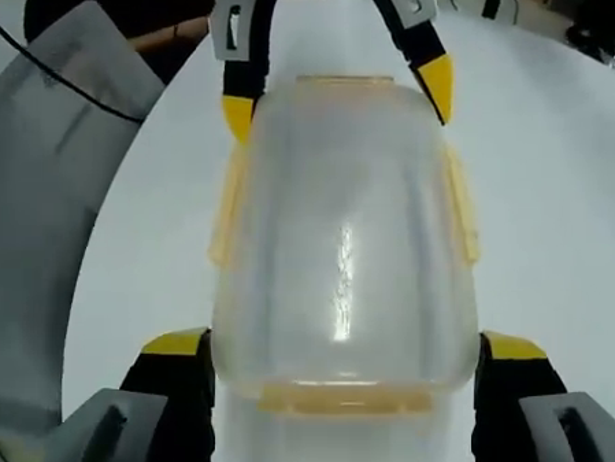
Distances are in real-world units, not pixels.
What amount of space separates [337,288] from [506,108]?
0.290 m

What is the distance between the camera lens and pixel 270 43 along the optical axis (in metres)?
0.321

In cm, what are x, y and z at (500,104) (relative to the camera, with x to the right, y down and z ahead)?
(21.1, -13.7, 24.6)

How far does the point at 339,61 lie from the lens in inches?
11.41

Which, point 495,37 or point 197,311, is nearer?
point 197,311

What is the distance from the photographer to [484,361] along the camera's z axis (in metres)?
0.081

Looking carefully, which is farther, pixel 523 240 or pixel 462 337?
pixel 523 240

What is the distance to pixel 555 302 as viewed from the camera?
0.157 meters

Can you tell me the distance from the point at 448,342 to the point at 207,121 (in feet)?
0.893

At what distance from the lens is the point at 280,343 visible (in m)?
0.100

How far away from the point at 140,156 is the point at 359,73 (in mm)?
247

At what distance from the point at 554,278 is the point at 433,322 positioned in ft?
0.523

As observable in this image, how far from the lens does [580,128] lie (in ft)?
0.744

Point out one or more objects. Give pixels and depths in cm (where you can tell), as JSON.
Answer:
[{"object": "container", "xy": [340, 258], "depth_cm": 11.2}, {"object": "white table", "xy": [603, 232]}]

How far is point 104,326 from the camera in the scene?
0.600 ft

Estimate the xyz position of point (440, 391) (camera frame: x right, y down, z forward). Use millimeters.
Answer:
(48, 62, 90)

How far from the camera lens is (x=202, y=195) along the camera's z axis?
0.737ft
